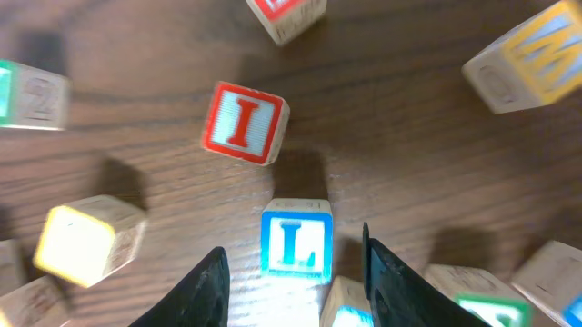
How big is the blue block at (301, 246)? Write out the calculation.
Physical span ≈ 3.0 cm
Edges: (261, 245), (332, 247)
Apparent span = sqrt((332 - 261)^2 + (247 - 245)^2) = 71 px
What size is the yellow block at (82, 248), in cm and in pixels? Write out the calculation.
Physical span ≈ 3.2 cm
Edges: (42, 234), (106, 257)
Apparent span = sqrt((106 - 42)^2 + (257 - 234)^2) = 68 px
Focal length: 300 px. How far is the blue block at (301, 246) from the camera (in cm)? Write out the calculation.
Distance = focal length * physical span / apparent span = 300 * 3.0 / 71 = 12.7 cm
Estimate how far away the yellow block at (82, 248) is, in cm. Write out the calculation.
Distance = focal length * physical span / apparent span = 300 * 3.2 / 68 = 14.1 cm
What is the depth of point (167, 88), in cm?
15.7
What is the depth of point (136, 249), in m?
0.16
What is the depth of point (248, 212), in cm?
15.7
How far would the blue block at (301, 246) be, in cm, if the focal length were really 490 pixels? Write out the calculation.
Distance = focal length * physical span / apparent span = 490 * 3.0 / 71 = 20.7 cm
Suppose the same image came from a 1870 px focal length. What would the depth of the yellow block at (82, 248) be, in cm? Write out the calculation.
Distance = focal length * physical span / apparent span = 1870 * 3.2 / 68 = 88.0 cm
